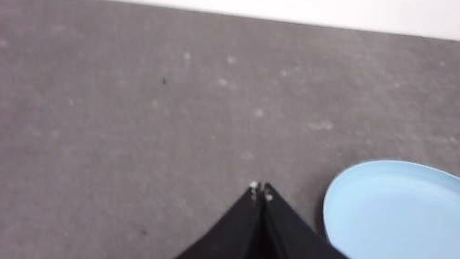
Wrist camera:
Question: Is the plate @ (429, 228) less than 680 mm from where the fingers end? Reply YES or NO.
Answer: YES

